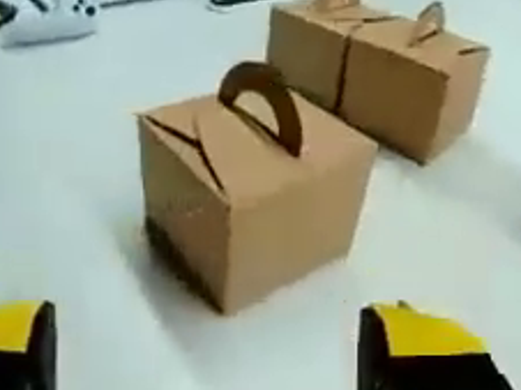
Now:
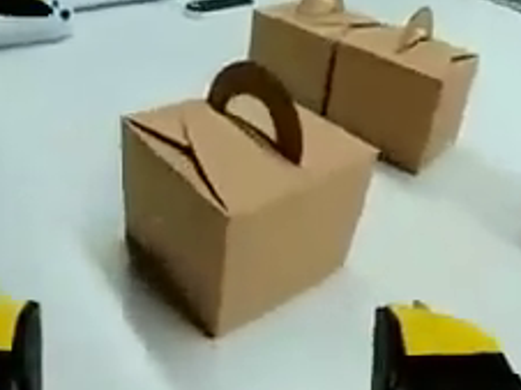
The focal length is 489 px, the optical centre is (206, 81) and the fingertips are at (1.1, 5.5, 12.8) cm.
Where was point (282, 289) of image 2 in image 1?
[287, 273]
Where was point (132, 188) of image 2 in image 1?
[150, 178]
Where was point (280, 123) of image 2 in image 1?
[282, 119]
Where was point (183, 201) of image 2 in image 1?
[192, 192]
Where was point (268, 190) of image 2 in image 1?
[268, 183]
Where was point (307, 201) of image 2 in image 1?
[307, 194]
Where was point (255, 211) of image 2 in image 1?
[254, 203]
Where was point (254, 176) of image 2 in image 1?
[256, 170]
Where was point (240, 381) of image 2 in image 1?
[246, 363]
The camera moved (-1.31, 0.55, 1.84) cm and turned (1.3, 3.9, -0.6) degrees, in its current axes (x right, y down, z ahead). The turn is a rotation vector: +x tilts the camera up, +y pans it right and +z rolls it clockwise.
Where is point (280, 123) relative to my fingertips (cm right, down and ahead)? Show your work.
Same point in image 1: (282, 119)
Lens distortion: small
Corrected for the turn = (282, 119) rotated by (-1.3, -3.9, 0.6) degrees = (248, 130)
Shift in x = 248 - 280 = -32 px
Pixels from centre = 248 - 206 = 42 px
Depth = (focal length * move right - pixels from centre * move ahead) / shift = (489 * (-1.31) - 42 * 1.84) / (-32) = (-640.59 - 77.28) / (-32) = -717.87 / (-32) = 22.4 cm
Right of the camera = (x - centre x) * depth / focal length = (280 - 206) * 22.4 / 489 = 3.4 cm
Down from the camera = (y - centre y) * depth / focal length = (123 - 81) * 22.4 / 489 = 1.9 cm
From the fingertips = (right, down, depth) - fingertips = (3.4, 1.9, 22.4) - (1.1, 5.5, 12.8) = (2.3, -3.6, 9.6) cm
Between the fingers? no
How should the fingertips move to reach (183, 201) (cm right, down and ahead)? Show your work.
Same point in image 1: (192, 192)
Lens distortion: small
Corrected for the turn = (192, 192) rotated by (-1.3, -3.9, 0.6) degrees = (157, 204)
Shift in x = 157 - 183 = -26 px
Pixels from centre = 157 - 206 = -49 px
Depth = (focal length * move right - pixels from centre * move ahead) / shift = (489 * (-1.31) - (-49) * 1.84) / (-26) = (-640.59 - (-90.16)) / (-26) = -550.43 / (-26) = 21.2 cm
Right of the camera ~ -1.0 cm
Down from the camera ~ 5.4 cm
From the fingertips = (right, down, depth) - fingertips = (-1.0, 5.4, 21.2) - (1.1, 5.5, 12.8) = (-2.1, -0.1, 8.4) cm
Between the fingers? no
